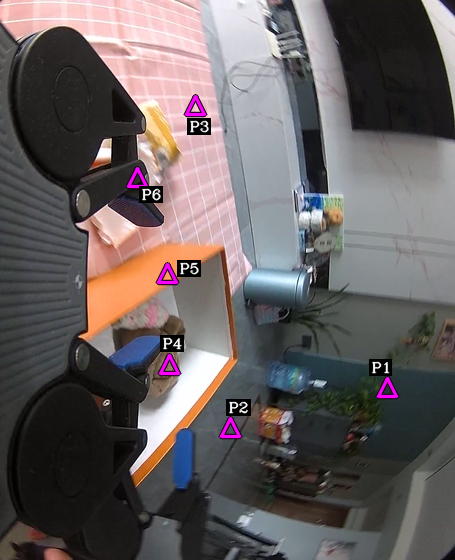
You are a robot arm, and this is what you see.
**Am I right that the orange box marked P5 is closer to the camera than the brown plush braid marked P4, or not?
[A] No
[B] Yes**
B

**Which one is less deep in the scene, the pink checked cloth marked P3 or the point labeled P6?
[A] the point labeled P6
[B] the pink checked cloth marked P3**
A

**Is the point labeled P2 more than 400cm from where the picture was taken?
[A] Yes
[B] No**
B

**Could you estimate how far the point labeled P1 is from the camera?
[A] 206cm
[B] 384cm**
A

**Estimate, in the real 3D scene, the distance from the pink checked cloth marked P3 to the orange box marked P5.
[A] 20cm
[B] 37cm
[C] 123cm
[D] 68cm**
B

